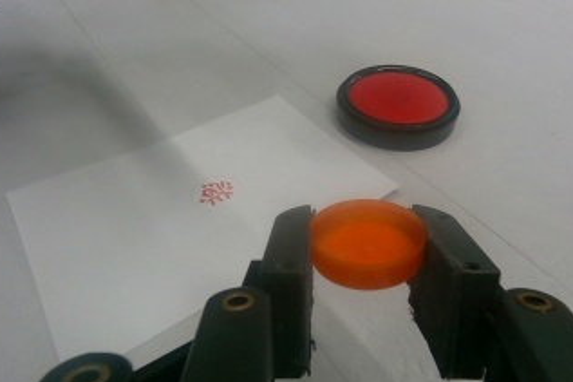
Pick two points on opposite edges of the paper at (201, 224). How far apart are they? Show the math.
Physical span ≈ 15.0 cm
Opposite edges: (37, 283), (367, 165)
Span in pixels = √((367 - 37)² + (283 - 165)²) = 350 px
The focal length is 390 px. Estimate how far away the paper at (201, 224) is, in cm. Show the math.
Depth = focal length · physical span / span in pixels = 390 · 15.0 / 350 = 16.7 cm
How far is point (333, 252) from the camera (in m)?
0.079
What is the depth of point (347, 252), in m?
0.079
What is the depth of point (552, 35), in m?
0.303
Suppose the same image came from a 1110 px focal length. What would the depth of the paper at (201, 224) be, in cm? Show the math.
Depth = focal length · physical span / span in pixels = 1110 · 15.0 / 350 = 47.6 cm
